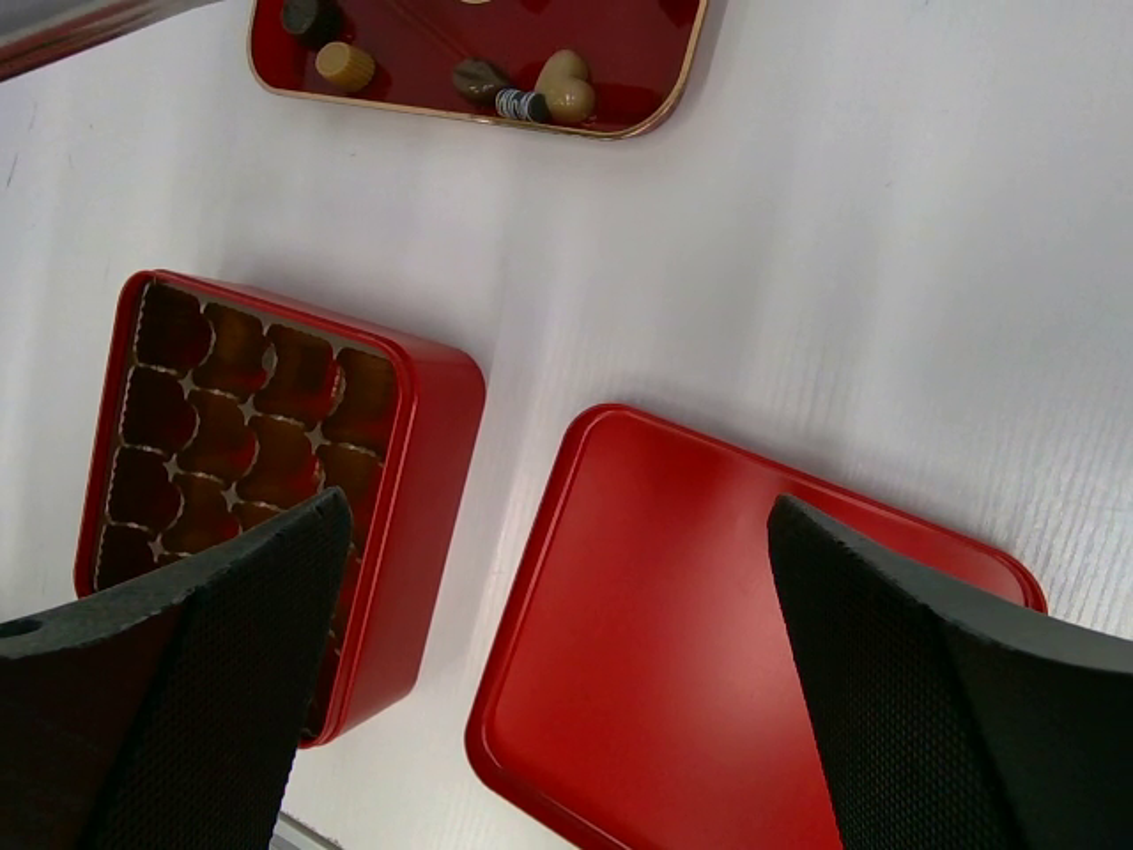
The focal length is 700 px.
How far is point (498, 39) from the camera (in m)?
0.31
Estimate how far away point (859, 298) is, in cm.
25.7
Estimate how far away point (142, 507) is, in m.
0.35
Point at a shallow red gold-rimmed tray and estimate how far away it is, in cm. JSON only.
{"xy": [634, 45], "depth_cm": 28.7}
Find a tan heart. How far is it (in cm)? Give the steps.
Location: (563, 75)
Edge pixels: (549, 59), (586, 117)
Apparent span = √((586 − 549)² + (117 − 59)²) = 69 px
Actual span ≈ 2.9 cm
Distance = focal length × actual span / apparent span = 700 × 2.9 / 69 = 29.4 cm
